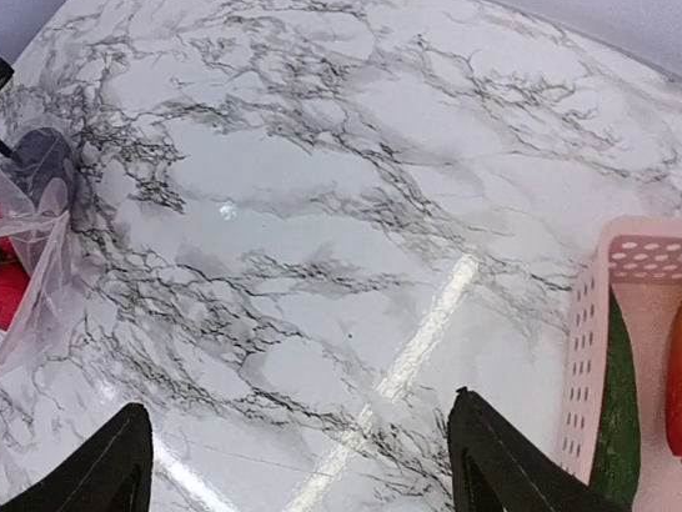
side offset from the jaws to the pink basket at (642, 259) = Right 0.198 m
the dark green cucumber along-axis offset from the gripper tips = 0.019 m
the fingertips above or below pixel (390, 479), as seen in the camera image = Above
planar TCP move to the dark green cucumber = Right 0.170 m and down 0.098 m
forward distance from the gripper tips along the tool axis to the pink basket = 0.093 m
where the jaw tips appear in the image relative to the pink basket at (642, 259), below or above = Below
